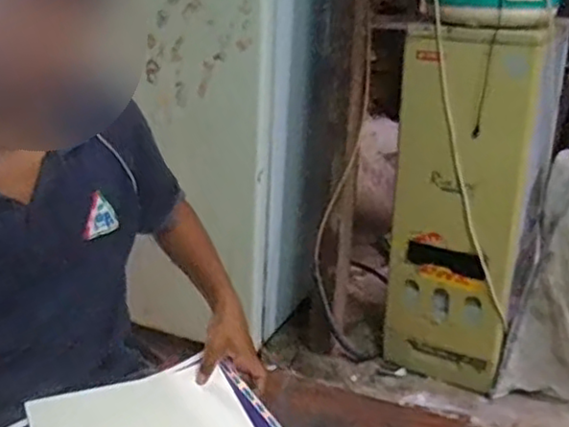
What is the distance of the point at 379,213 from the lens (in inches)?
91.05

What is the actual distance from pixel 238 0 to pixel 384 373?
0.946 m

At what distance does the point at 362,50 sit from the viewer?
1503mm

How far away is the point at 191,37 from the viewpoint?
4.619ft

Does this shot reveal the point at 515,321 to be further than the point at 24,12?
Yes

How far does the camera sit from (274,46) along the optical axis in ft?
4.566

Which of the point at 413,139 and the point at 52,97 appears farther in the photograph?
the point at 413,139

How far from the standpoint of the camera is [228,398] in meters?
1.020

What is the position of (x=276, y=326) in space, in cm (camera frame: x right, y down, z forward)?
(-2.0, 27.7, 166.3)

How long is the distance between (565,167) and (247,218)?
70.7 centimetres

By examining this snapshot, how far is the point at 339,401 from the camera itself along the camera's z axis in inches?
59.46

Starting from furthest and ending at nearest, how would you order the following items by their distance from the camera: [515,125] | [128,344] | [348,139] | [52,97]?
[348,139] → [515,125] → [128,344] → [52,97]

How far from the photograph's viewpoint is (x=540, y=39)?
1.343 meters

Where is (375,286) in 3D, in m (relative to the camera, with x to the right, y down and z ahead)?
(0.280, 0.224, 2.094)

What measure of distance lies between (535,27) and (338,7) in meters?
0.405

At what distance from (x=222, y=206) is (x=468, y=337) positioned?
2.135ft

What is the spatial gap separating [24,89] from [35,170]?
0.354 ft

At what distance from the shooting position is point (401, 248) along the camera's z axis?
1602mm

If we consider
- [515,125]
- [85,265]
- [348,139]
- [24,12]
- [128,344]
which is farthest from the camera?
[348,139]

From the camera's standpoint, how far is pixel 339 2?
4.758 ft

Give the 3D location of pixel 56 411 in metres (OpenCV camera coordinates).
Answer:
(-0.320, 0.276, 0.944)

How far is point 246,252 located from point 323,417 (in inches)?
16.00

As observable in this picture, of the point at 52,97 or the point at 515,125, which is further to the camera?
the point at 515,125
